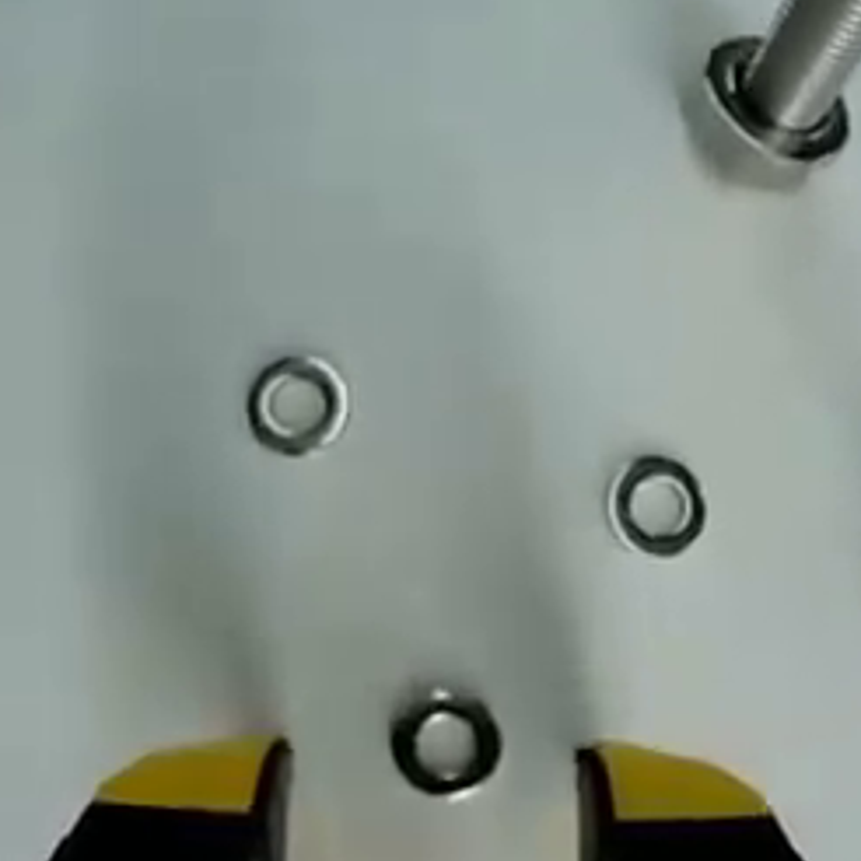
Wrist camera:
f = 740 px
Does the width of the small steel washer at <299, 369> exceed 3.1 centimeters?
1. Yes
2. No

2

depth of the small steel washer at <299, 369>
1. 14.0 centimeters
2. 19.6 centimeters

1

